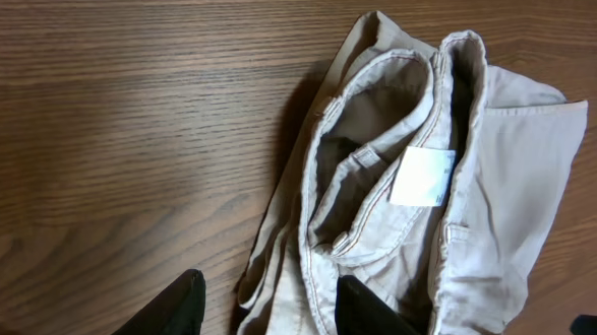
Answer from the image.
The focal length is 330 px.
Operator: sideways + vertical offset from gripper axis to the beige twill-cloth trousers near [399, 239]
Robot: right 8.6 centimeters and down 6.8 centimeters
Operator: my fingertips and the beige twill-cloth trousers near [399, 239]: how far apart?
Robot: 15.5 centimeters
